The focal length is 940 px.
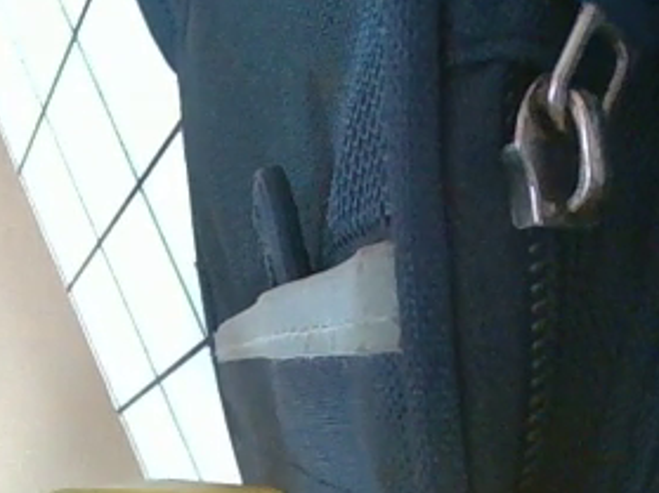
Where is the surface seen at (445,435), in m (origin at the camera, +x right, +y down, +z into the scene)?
(0.010, 0.016, 0.078)

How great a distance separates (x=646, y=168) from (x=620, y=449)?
1.06 inches

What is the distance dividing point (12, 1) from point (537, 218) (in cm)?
63.6

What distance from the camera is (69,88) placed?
60.7cm

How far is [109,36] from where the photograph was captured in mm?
534

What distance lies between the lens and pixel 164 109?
19.84 inches

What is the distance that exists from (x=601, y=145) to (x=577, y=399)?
2.5 centimetres

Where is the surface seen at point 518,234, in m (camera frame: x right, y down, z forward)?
(0.016, -0.001, 0.077)

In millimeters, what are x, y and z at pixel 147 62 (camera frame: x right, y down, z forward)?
(-94, -97, 503)

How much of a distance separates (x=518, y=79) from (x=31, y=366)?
75.3 centimetres

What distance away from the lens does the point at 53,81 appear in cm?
62.7

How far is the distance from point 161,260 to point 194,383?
0.255 ft

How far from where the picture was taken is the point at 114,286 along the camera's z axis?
64.4 cm

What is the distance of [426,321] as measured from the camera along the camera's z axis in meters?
0.076

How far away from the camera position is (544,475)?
0.085 metres

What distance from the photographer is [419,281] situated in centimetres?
7.6

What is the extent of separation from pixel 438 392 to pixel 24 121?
667 mm

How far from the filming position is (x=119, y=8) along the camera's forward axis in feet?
1.678
